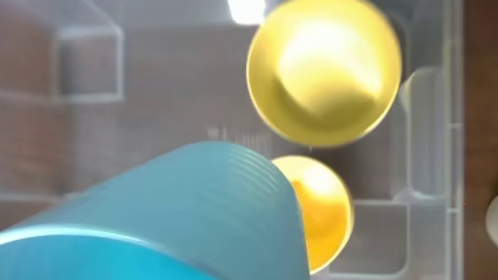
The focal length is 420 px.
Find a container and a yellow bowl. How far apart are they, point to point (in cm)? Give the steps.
Container: pixel (73, 53), depth ≈ 42.5 cm
Yellow bowl: pixel (324, 55), depth ≈ 35.6 cm
Offset across the image ≈ 25.4 cm
Depth offset = 42.5 - 35.6 = 6.9 cm
Total distance = sqrt(offset across the image^2 + depth offset^2) = sqrt(25.4^2 + 6.9^2) = 26.3 cm
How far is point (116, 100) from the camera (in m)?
0.418
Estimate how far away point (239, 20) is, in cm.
39.7
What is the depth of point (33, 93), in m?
0.433
